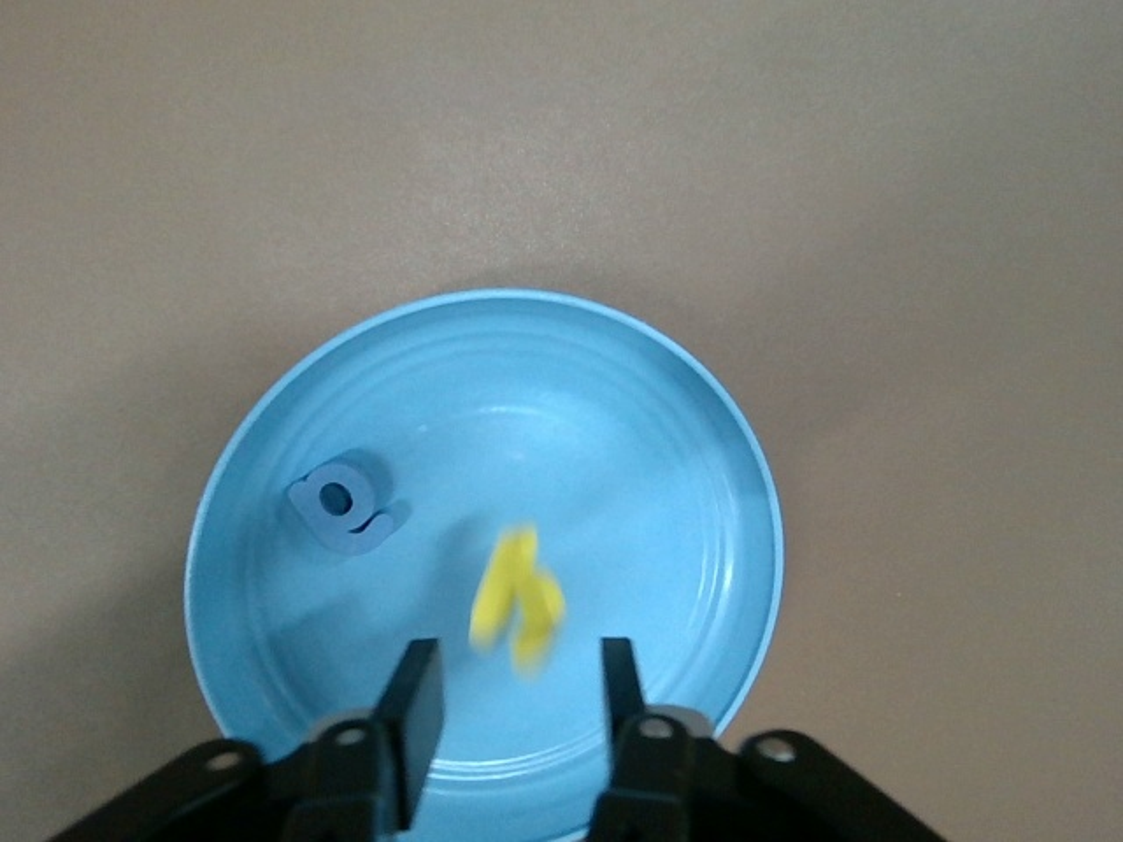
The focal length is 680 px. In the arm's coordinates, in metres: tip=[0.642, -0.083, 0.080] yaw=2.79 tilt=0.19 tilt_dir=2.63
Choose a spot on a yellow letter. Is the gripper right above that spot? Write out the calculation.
Yellow letter: at (527, 602)
Where the gripper would land: (491, 562)
Error right in the image ≈ 0.012 m
Error up in the image ≈ -0.016 m
Image right, in the arm's axes = (cos(yaw), sin(yaw)) = (cos(2.79), sin(2.79)) = (-0.939, 0.344)
Image up, in the arm's axes = (-sin(yaw), cos(yaw)) = (-0.344, -0.939)
Move = error right · image right + error up · image up = 0.012 · (-0.939, 0.344) + (-0.016) · (-0.344, -0.939) = (-0.006, 0.019) m
New position = tip + move = (0.642, -0.083) + (-0.006, 0.019) = (0.636, -0.064) m
Distance to move = √((-0.006)² + 0.019²) = 0.01992 m
Lined up (within 0.02 m)? 0.01992 < 0.02, so yes
